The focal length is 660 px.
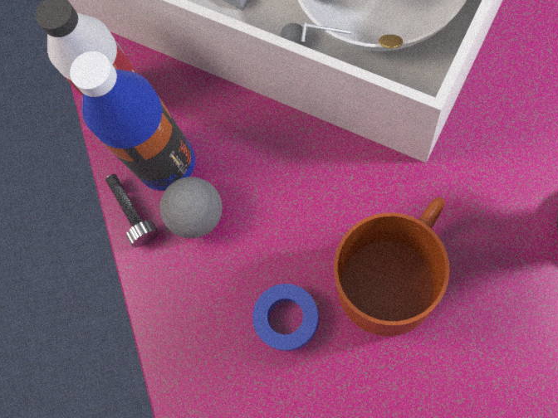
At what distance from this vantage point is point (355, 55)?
665 mm

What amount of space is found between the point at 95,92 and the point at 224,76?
0.214m

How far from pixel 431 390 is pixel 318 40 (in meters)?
0.359

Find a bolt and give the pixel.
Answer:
(139,227)

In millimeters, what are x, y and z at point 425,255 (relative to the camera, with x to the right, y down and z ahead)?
(129, 41, 580)

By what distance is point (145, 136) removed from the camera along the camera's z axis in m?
0.536

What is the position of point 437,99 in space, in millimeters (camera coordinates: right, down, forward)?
(124, -86, 516)

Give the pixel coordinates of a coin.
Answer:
[390,41]

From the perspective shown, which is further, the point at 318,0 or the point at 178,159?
the point at 318,0

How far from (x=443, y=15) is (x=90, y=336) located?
3.381ft

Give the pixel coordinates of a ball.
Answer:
(191, 207)

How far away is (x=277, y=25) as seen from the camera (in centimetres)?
68.5

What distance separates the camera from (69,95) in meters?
1.546

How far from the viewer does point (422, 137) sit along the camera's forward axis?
1.895 feet

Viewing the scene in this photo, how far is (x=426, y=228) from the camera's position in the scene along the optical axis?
518mm

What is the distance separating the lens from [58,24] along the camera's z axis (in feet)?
1.726

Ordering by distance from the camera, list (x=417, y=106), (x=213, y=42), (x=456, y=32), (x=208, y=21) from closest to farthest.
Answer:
(x=417, y=106)
(x=208, y=21)
(x=213, y=42)
(x=456, y=32)

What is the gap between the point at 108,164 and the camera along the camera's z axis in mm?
666

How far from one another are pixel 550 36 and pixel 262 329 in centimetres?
40.2
